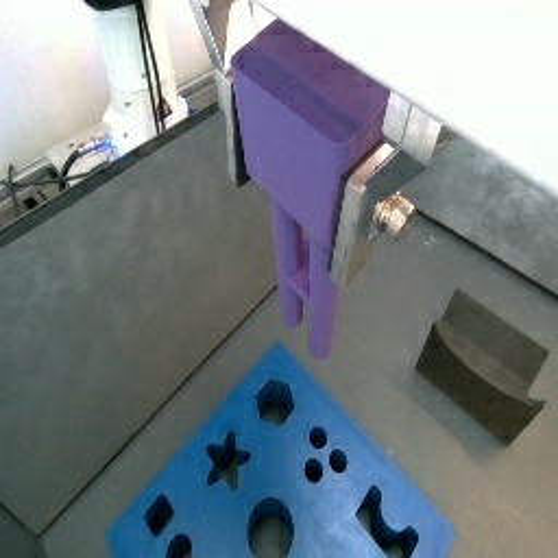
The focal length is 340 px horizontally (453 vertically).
Euclidean distance the point at <175, 461> to the point at <64, 271> (mm)	196
camera-to-point at <260, 96> distance (mm)	125
camera depth of the point at <64, 271> (mm)	371
distance the point at <421, 96> to the point at <177, 62> (mm)	1025
